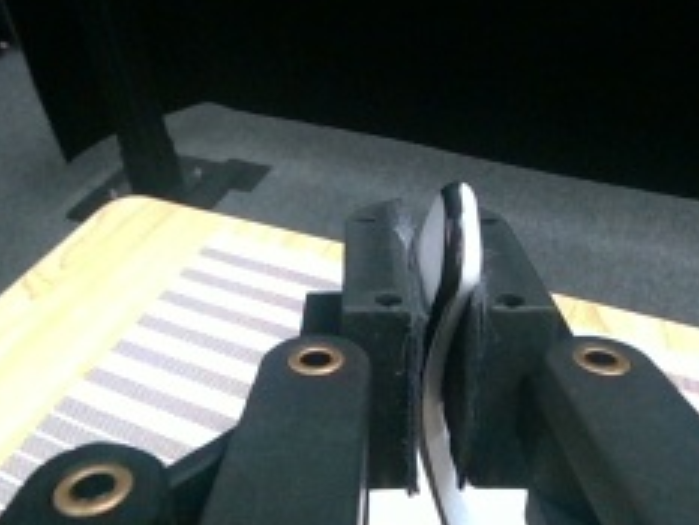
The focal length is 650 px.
[INFO] camera-to-surface at 481,181 distance: 1.46 m
[INFO] camera-to-white spoon seen at 439,373 distance: 0.09 m
[INFO] camera-to-surface at 376,292 distance: 0.08 m
[INFO] camera-to-surface at 313,127 distance: 1.66 m
